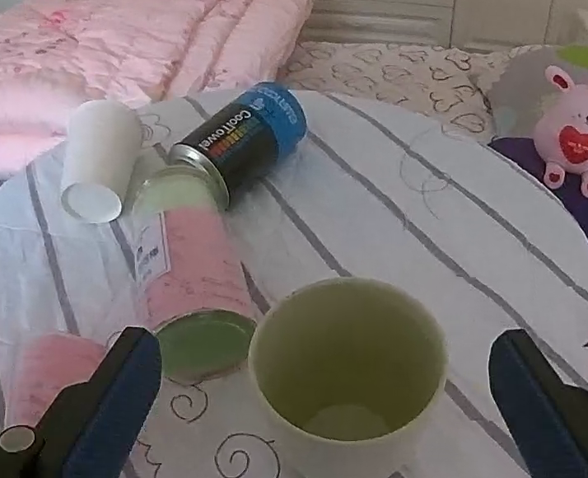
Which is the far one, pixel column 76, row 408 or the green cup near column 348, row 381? the green cup near column 348, row 381
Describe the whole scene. Several cups and cylindrical containers are on a white cloth with grey stripes, with the dark fingers of a gripper showing at the bottom. Behind them are pink quilted bedding, patterned fabric and a plush toy.
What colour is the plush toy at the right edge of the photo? The plush toy is pink.
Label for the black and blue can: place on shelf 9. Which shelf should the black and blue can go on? Shelf 9.
